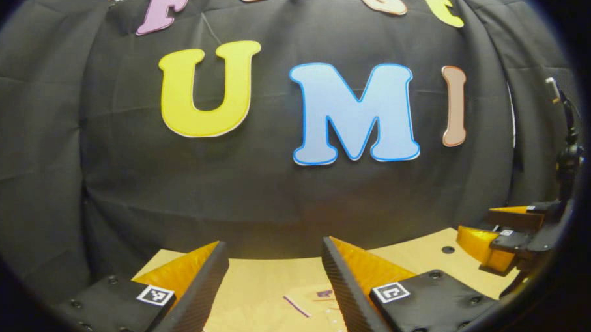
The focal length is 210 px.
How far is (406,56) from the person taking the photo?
2.003 feet

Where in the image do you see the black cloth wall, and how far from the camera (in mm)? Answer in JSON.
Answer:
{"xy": [261, 194], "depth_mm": 625}

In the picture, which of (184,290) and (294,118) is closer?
(184,290)

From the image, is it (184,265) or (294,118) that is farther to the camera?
(294,118)

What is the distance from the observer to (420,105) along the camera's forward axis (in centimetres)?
62.9

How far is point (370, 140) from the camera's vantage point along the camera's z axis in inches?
25.05

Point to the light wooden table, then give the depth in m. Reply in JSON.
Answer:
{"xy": [424, 260], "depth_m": 0.560}

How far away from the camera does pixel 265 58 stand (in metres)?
0.604

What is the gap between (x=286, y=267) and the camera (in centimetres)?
62.1

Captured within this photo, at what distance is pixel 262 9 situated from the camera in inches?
23.03

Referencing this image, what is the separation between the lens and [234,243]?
0.638 m

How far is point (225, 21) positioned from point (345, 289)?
915 millimetres

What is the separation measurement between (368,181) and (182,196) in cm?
60.5

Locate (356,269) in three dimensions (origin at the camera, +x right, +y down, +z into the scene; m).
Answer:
(0.038, 0.071, 0.108)

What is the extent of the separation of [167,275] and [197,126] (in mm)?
603

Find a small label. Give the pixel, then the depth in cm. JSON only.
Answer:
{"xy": [323, 294], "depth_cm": 46.8}

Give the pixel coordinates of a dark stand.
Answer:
(567, 129)

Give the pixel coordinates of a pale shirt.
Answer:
(274,328)

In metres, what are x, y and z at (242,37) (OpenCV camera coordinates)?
(-0.183, -0.525, 0.599)

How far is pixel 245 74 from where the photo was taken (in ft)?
1.975

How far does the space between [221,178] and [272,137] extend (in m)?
0.215

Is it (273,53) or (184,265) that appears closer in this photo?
(184,265)
